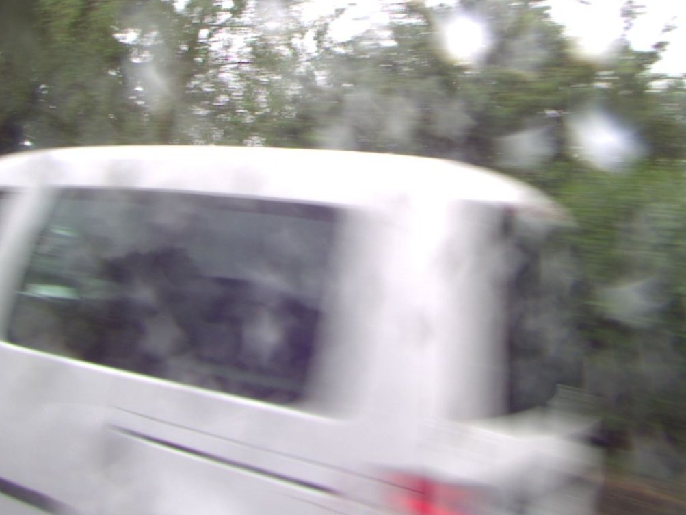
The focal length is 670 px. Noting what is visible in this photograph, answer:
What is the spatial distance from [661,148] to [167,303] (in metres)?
7.12

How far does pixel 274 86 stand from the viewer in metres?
6.63

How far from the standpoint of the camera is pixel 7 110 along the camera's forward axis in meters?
10.3

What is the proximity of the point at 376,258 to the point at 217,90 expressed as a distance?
8.05 meters

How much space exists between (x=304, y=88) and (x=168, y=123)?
2.08m

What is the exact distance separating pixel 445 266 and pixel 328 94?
17.3 ft

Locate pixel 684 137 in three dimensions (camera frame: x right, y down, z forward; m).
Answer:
(4.05, -1.38, 8.08)

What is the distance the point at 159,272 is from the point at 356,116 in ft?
12.4

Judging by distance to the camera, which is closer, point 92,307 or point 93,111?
point 92,307

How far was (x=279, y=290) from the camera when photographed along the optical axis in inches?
83.3

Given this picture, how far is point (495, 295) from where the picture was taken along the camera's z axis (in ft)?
5.71

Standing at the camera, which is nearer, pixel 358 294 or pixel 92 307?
pixel 358 294

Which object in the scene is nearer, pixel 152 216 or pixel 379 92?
pixel 152 216

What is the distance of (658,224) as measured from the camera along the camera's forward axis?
211 inches

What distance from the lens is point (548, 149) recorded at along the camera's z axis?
8.41m

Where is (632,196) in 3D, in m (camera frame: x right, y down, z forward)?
(2.34, -0.47, 5.48)

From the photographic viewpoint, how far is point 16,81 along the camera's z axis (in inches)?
404

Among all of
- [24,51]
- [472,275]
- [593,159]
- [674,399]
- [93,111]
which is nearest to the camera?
[472,275]

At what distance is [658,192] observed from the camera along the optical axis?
18.0 feet

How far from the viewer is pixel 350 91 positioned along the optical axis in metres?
5.83

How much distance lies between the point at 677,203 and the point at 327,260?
4.55 meters

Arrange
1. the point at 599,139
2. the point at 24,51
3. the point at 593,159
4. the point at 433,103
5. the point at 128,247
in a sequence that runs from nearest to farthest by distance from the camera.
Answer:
the point at 128,247 < the point at 433,103 < the point at 593,159 < the point at 599,139 < the point at 24,51

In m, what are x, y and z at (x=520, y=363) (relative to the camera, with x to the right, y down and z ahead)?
(0.73, 0.42, 2.80)
